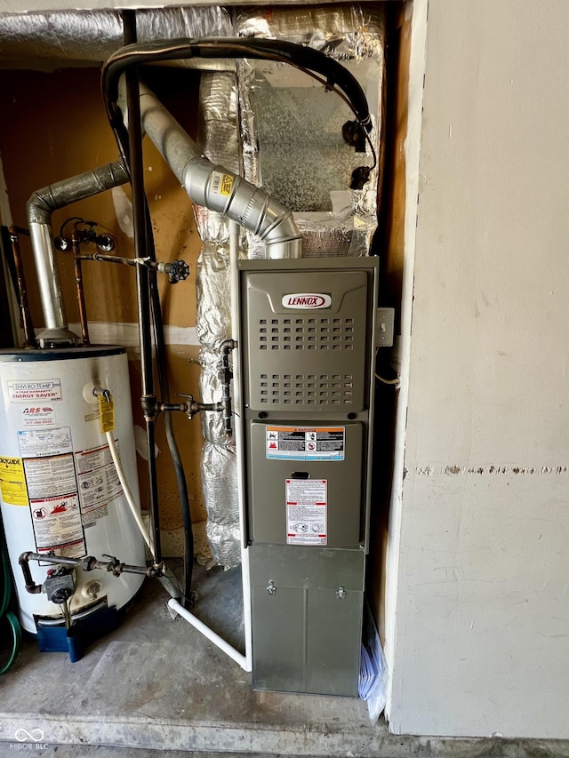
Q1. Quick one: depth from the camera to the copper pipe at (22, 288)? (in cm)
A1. Roughly 134.7 centimetres.

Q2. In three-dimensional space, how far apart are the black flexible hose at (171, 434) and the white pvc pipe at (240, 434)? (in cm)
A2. I'd say 48.7 centimetres.

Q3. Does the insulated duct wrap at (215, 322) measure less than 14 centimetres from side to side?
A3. yes

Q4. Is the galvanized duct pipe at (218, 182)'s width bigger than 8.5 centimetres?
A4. yes

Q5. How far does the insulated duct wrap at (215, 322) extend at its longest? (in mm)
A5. It's about 1617 millimetres long.

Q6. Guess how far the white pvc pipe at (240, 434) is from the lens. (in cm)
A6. The camera is 97.9 centimetres from the white pvc pipe at (240, 434).

